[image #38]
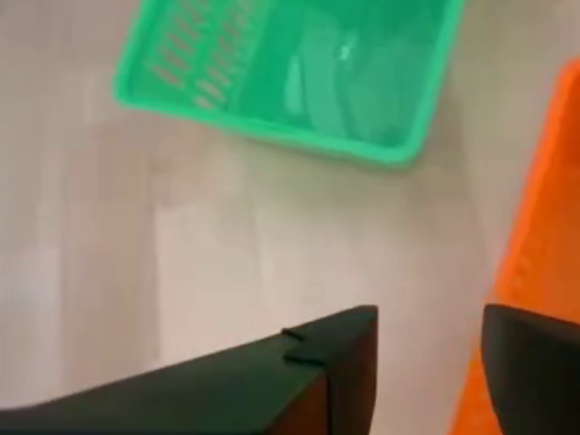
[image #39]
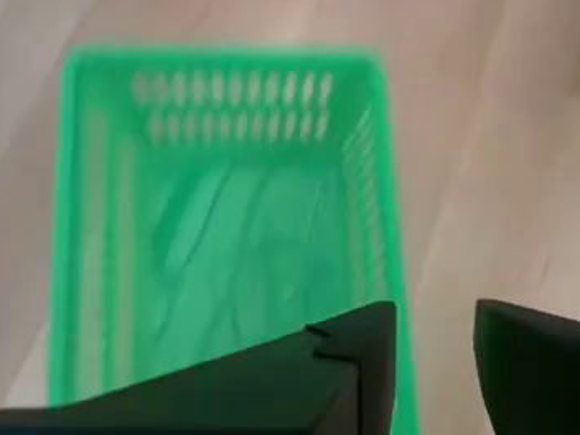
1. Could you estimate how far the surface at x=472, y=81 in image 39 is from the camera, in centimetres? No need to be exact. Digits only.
28
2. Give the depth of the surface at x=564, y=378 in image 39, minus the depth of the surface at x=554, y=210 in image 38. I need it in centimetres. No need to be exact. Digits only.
-12
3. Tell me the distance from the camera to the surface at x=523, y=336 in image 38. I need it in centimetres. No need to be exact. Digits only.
8
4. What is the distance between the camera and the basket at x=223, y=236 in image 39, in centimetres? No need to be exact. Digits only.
25
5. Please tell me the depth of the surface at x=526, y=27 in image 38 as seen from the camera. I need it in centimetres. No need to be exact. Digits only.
22
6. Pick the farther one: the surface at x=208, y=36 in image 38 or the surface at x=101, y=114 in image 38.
surface at x=101, y=114 in image 38
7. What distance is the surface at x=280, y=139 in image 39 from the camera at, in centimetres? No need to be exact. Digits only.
25
